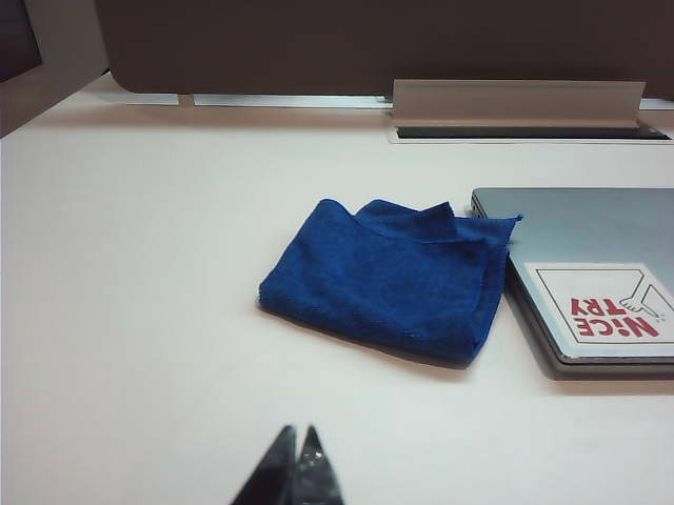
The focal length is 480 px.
How big is the sideways gap from the hand to the laptop at (591, 263), and which way?
19.1cm to the right
Estimate how far from the lens the laptop at (591, 263) is.
36.0cm
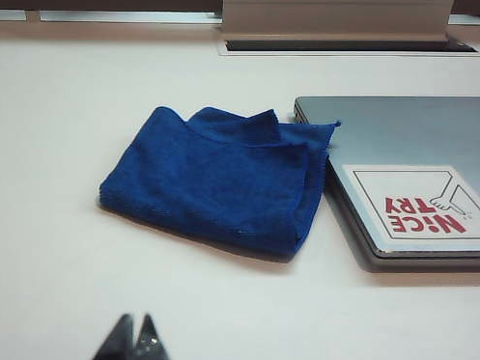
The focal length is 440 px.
How big is the sideways gap from the hand to the laptop at (404, 165), and which way?
19.1cm to the right
Estimate how far from the lens the laptop at (404, 165) is.
36.0cm
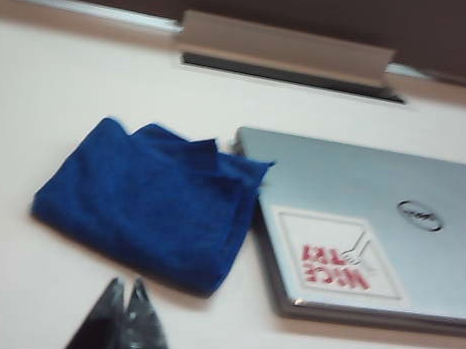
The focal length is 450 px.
How big is the sideways gap from the hand to the laptop at (371, 233), and which way?
17.8cm to the right
Estimate how far from the lens the laptop at (371, 233) is.
39.3cm
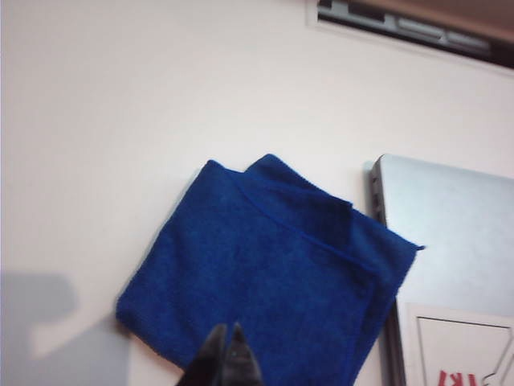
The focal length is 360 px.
How big is the sideways gap from the hand to the laptop at (450, 323), and which way?
14.2cm to the right
Estimate how far from the lens the laptop at (450, 323) is.
26.3cm
